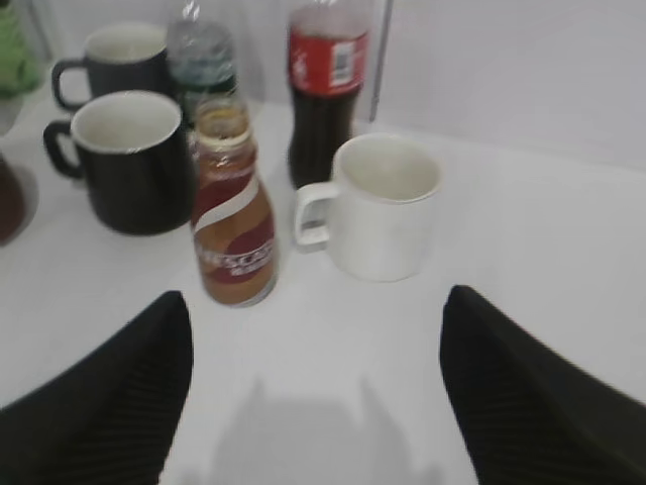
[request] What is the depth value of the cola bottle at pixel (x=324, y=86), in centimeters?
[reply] approximately 35.3 cm
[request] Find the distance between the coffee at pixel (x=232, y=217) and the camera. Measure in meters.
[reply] approximately 0.281 m
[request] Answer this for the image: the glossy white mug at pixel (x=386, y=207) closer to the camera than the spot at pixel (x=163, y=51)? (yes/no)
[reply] yes
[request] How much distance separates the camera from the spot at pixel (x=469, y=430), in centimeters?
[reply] approximately 10.5 cm
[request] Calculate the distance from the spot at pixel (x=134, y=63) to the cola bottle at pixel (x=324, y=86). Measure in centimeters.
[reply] approximately 18.8 cm
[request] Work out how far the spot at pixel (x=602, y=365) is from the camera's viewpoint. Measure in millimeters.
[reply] approximately 325 mm
